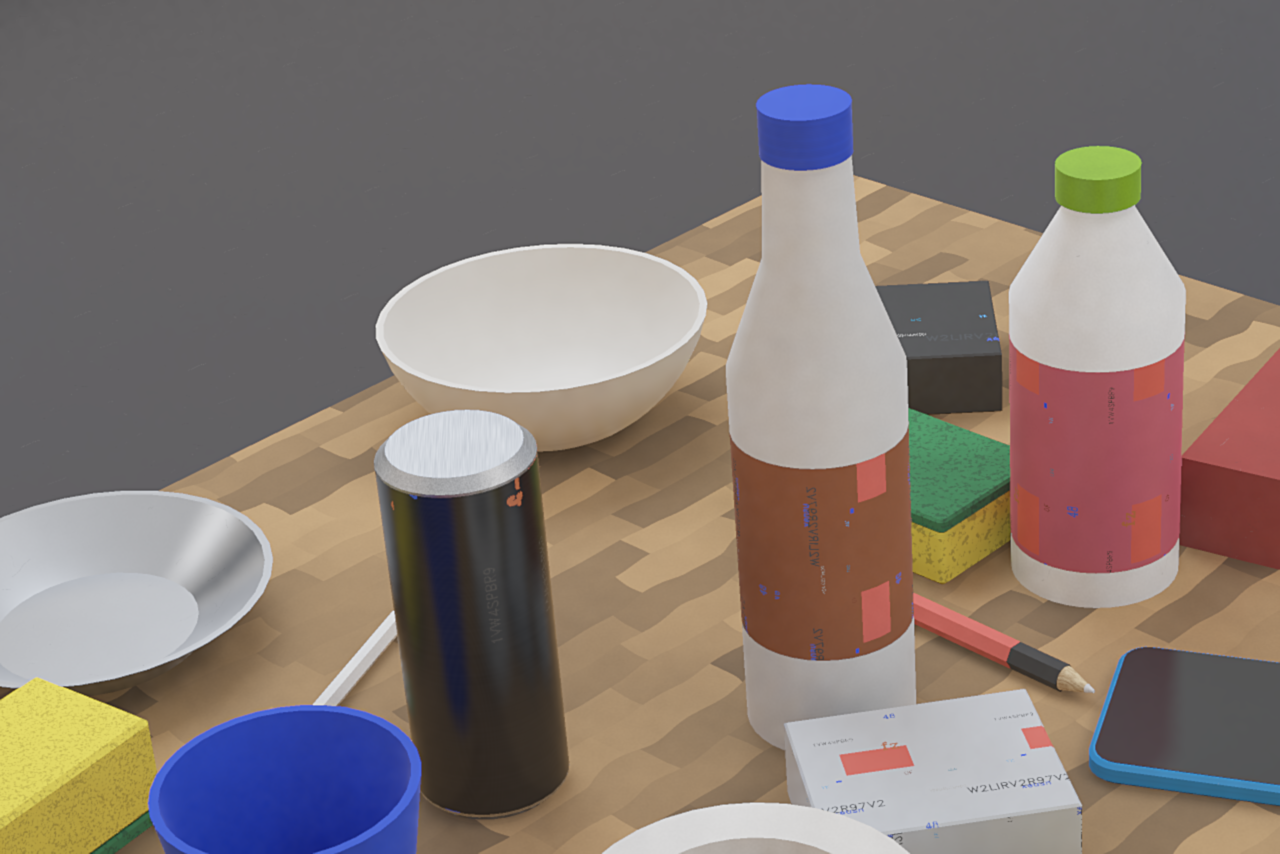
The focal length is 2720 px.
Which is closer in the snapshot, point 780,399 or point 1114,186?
point 780,399

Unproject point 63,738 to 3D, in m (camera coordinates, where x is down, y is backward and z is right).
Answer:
(0.105, -0.914, -0.194)

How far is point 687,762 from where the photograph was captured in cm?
94.6

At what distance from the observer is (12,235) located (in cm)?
294.8

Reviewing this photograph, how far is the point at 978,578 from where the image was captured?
40.85 inches

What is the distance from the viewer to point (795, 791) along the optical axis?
90.5cm

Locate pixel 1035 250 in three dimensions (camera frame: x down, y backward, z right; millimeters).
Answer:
(-64, -981, 143)

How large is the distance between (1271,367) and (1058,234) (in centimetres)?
16.5

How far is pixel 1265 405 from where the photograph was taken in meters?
1.06

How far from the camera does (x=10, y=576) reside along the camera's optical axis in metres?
1.07

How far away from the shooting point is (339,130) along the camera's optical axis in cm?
314.8

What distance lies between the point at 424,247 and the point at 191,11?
0.87 meters

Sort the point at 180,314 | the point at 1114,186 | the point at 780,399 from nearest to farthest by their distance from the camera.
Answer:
1. the point at 780,399
2. the point at 1114,186
3. the point at 180,314

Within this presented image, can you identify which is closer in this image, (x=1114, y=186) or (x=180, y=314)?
(x=1114, y=186)

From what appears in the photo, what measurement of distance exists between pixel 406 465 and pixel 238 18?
273.4 centimetres

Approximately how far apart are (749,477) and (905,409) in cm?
5.6

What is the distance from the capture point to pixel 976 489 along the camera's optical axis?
1039 mm

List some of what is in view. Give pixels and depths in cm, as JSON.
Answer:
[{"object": "can", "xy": [474, 611], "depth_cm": 88.1}, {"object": "bottle", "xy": [818, 441], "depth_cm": 88.3}]
